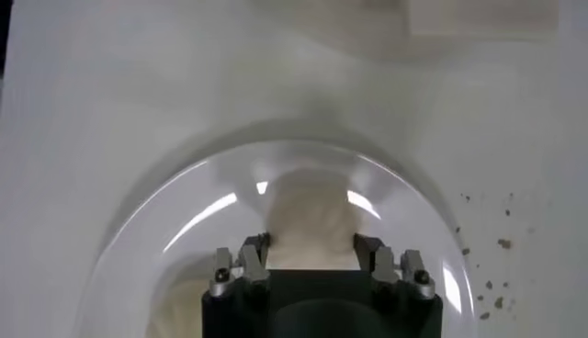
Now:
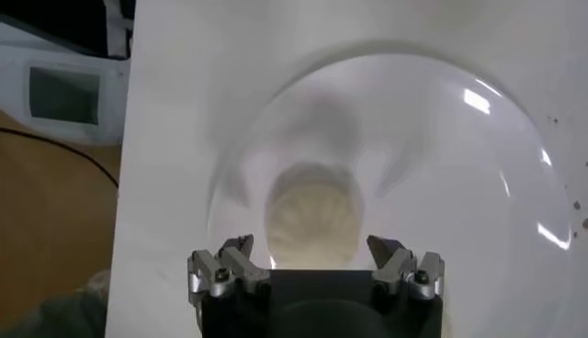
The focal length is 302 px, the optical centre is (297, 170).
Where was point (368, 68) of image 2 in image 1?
[263, 154]
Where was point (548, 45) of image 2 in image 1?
[458, 122]
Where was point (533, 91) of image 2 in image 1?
[445, 168]
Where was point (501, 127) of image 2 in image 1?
[406, 213]
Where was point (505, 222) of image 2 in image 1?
hidden
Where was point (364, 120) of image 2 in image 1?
[262, 206]
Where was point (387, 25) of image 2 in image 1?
[293, 99]
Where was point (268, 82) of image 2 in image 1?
[162, 161]
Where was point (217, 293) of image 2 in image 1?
on the gripper
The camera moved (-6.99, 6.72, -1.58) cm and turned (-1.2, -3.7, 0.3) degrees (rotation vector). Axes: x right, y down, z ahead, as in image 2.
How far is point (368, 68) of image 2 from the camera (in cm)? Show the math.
Same point in image 1: (263, 154)
Lens distortion: small
Without the rotation = (263, 154) rotated by (1.2, 3.7, -0.3) degrees = (283, 148)
Disparity in x = 283 - 368 = -85 px
Pixels from centre = 283 - 297 = -14 px
Depth = (focal length * move right - pixels from centre * move ahead) / disparity = (302 * (-6.99) - (-14) * (-1.58)) / (-85) = (-2110.98 - 22.12) / (-85) = -2133.1 / (-85) = 25.1 cm
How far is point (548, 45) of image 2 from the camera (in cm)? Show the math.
Same point in image 1: (458, 122)
Lens distortion: small
Without the rotation = (458, 122) rotated by (1.2, 3.7, -0.3) degrees = (484, 113)
Disparity in y = 113 - 45 = 68 px
Pixels from centre = 113 - 170 = -57 px
Depth = (focal length * move down - pixels from centre * move ahead) / disparity = (302 * 6.72 - (-57) * (-1.58)) / 68 = (2029.44 - 90.06) / 68 = 1939.38 / 68 = 28.5 cm
